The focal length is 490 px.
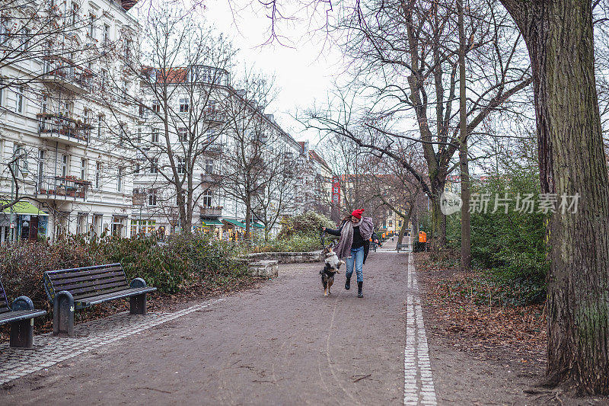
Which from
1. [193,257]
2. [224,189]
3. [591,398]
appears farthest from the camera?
[224,189]

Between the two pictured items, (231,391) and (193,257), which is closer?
(231,391)

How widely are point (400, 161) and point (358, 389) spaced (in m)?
15.7

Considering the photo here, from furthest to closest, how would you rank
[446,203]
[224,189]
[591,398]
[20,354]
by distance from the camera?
[224,189] > [446,203] > [20,354] > [591,398]

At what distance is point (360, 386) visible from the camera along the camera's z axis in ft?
14.5

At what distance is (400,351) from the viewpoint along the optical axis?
5.77 meters

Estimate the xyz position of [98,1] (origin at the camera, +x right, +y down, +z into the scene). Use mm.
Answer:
(-10169, -9962, 24219)

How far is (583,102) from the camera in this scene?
14.2 ft

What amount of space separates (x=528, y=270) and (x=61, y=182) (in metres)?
29.9

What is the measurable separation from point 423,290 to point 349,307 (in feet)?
11.9

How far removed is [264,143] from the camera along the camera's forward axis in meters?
28.7

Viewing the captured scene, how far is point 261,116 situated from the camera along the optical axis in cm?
2656

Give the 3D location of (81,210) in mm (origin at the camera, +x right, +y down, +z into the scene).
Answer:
(-14778, 504, 32438)

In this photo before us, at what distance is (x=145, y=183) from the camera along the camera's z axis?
4628 centimetres

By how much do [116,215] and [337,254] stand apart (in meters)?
28.7

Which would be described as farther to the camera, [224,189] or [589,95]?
[224,189]

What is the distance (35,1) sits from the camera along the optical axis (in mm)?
8781

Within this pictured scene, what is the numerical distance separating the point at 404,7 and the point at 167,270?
23.2 ft

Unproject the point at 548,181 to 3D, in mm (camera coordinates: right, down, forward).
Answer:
(2245, -196, 4512)

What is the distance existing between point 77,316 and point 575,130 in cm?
730

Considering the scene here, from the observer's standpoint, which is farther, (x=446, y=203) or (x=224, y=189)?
(x=224, y=189)

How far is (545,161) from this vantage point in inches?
179

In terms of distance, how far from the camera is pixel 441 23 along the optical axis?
10.3 meters
